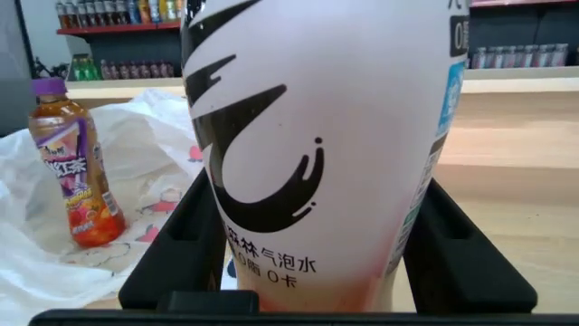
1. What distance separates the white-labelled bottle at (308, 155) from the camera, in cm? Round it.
Estimated at 6 cm.
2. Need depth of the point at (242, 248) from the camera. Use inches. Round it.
Somewhere near 3 in.
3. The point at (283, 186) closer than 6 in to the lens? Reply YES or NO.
YES
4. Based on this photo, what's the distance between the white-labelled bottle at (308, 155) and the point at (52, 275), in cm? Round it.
About 38 cm apart.
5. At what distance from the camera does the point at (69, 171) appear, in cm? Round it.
Maybe 36 cm.
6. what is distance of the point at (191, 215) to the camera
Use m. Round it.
About 0.09 m from the camera.
